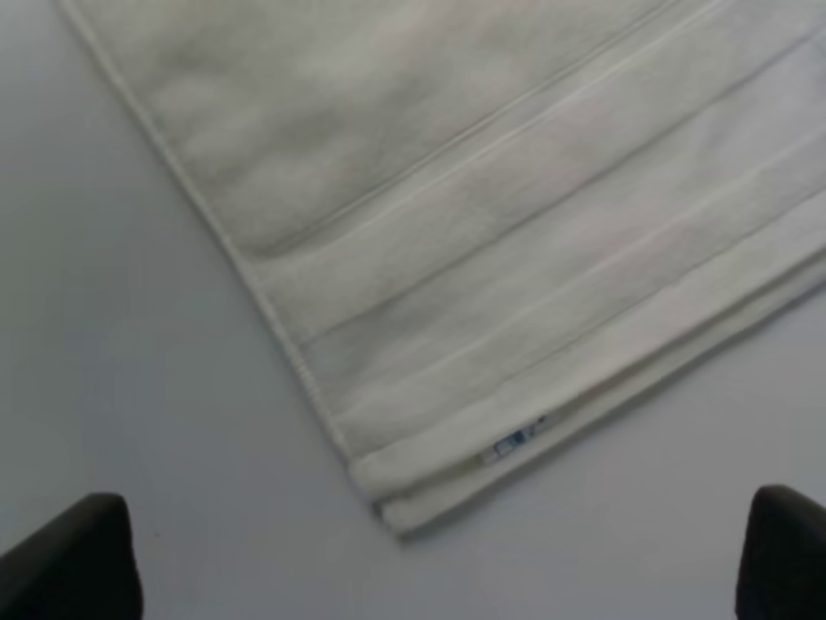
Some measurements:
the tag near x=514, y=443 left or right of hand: right
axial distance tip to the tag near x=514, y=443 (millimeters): 146
